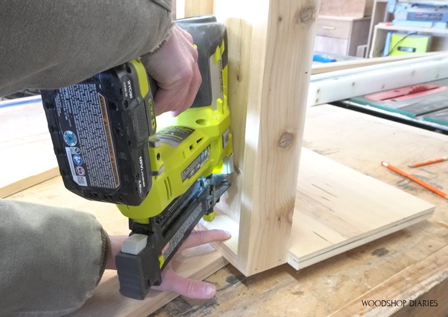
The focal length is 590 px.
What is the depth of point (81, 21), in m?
0.415
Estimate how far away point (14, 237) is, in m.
0.553
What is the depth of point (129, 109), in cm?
48.4
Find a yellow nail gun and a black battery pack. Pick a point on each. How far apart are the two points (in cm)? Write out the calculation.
Yellow nail gun: pixel (146, 154), depth: about 52.1 cm
Black battery pack: pixel (104, 134), depth: about 49.3 cm
Gap across the image: about 3.6 cm
Depth gap = 52.1 - 49.3 = 2.8 cm
Distance = sqrt(gap across the image^2 + depth gap^2) = sqrt(3.6^2 + 2.8^2) = 4.6 cm
